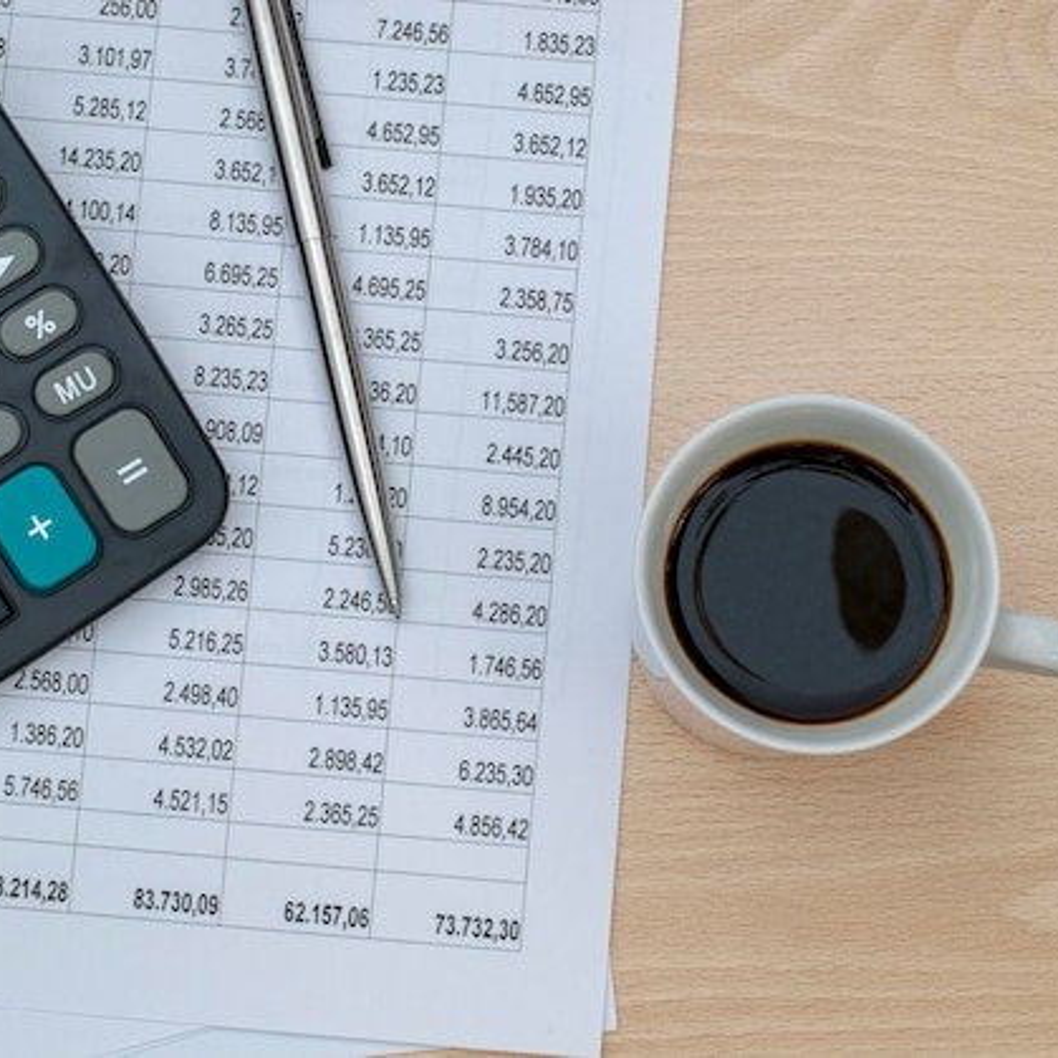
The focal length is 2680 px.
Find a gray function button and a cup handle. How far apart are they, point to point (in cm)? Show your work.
Gray function button: pixel (132, 470), depth ≈ 48.9 cm
Cup handle: pixel (1036, 645), depth ≈ 45.0 cm
Offset in the image plane ≈ 15.9 cm
Depth offset = 48.9 - 45.0 = 3.9 cm
Distance = √(offset in the image plane² + depth offset²) = √(15.9² + 3.9²) = 16.4 cm
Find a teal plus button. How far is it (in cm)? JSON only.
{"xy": [39, 529], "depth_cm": 48.8}
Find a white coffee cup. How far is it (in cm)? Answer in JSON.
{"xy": [963, 582], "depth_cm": 46.3}
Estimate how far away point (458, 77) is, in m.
0.507
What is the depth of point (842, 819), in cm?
49.6
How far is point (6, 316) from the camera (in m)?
0.489
